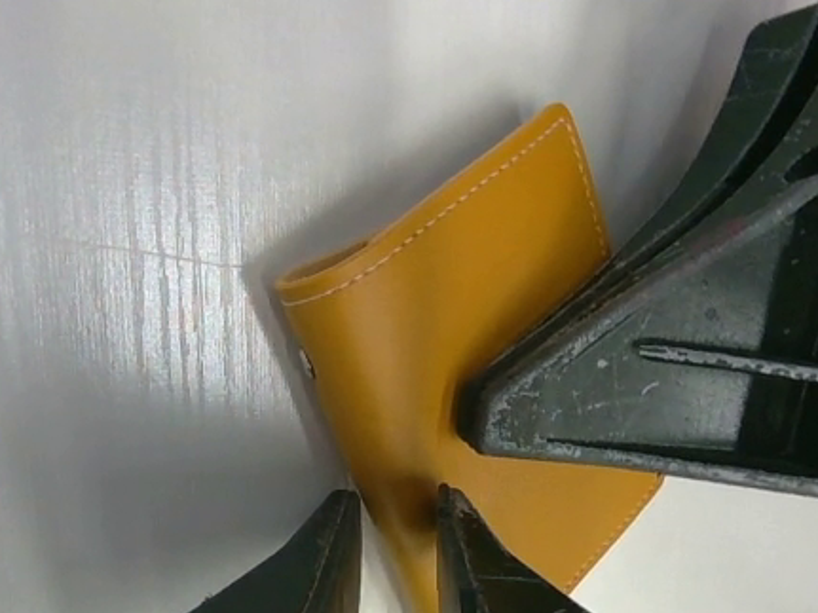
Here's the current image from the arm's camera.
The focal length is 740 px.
The approach-axis offset between the TCP and the orange wallet located at 401,315 is 0.02 m.
